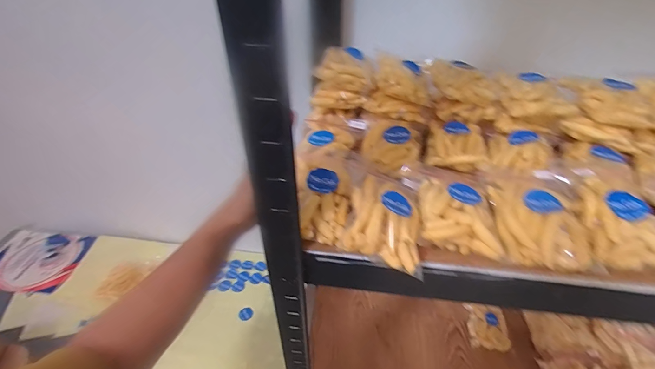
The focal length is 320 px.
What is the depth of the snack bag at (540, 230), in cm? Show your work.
Endpoints: (487, 185), (592, 265)
Real size ≈ 11.0 cm
Size in the image = √((592 - 487)² + (265 - 185)²) = 132 px
Distance from the camera = focal length · real size / size in the image = 320 · 11.0 / 132 = 26.7 cm
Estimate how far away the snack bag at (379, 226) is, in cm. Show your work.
Endpoints: (337, 244), (421, 276)
Real size ≈ 7.5 cm
Size in the image = √((421 - 337)² + (276 - 244)²) = 90 px
Distance from the camera = focal length · real size / size in the image = 320 · 7.5 / 90 = 26.7 cm
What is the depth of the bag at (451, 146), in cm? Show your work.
Endpoints: (425, 149), (486, 149)
Real size ≈ 6.7 cm
Size in the image = 486 - 425 = 61 px
Distance from the camera = focal length · real size / size in the image = 320 · 6.7 / 61 = 35.1 cm
